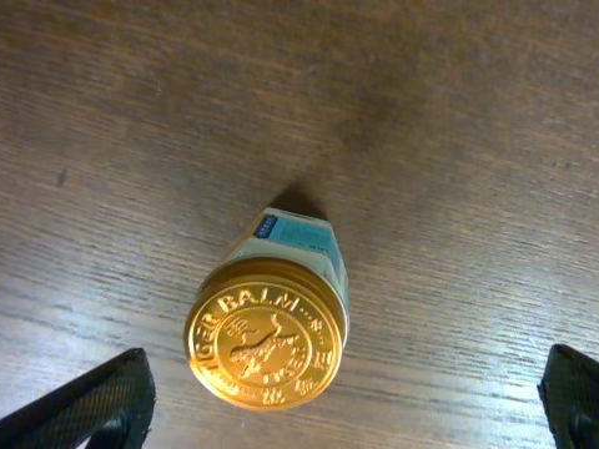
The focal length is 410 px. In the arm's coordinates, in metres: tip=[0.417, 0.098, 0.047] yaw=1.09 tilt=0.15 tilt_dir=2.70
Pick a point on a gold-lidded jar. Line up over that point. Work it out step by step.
Gold-lidded jar: pixel (266, 329)
Going straight down, the gripper lands at: (348, 355)
Error right in the picture ≈ -0.019 m
Error up in the picture ≈ 0.007 m
Picture right, in the arm's axes = (cos(yaw), sin(yaw)) = (cos(1.09), sin(1.09)) = (0.462, 0.887)
Picture up, in the arm's axes = (-sin(yaw), cos(yaw)) = (-0.887, 0.462)
Move = error right × picture right + error up × picture up = -0.019 × (0.462, 0.887) + 0.007 × (-0.887, 0.462) = (-0.015, -0.014) m
Target = tip + move = (0.417, 0.098) + (-0.015, -0.014) = (0.402, 0.084) m
Distance to move = √((-0.015)² + (-0.014)²) = 0.021 m
Lined up to begin with (within 0.02 m)? 0.021 ≥ 0.02, so no
